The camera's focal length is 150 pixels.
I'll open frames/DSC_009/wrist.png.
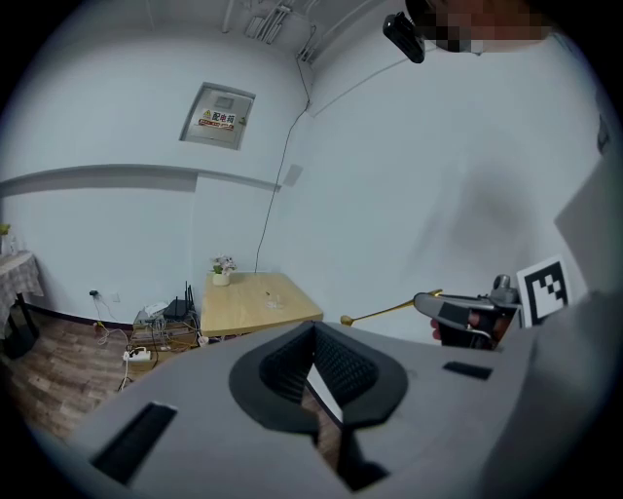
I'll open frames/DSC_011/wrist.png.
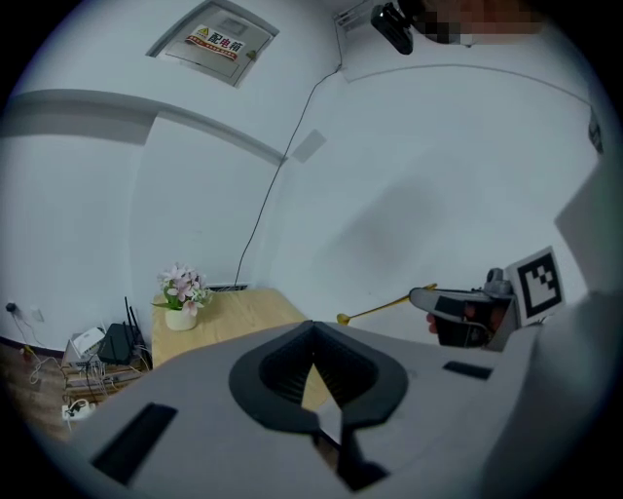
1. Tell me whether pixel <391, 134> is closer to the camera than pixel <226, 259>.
Yes
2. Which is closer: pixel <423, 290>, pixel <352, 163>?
Pixel <423, 290>
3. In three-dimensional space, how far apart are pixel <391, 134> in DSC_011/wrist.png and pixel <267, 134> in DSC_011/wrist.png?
57.3 cm
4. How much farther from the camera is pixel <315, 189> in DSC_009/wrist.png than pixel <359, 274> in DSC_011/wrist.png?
40.6 cm
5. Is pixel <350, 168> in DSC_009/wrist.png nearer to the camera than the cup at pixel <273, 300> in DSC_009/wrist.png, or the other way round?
Pixel <350, 168> in DSC_009/wrist.png
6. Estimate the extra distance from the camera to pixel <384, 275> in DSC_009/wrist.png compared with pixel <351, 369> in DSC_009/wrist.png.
48.7 cm
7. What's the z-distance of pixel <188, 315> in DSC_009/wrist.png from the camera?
91.9 cm
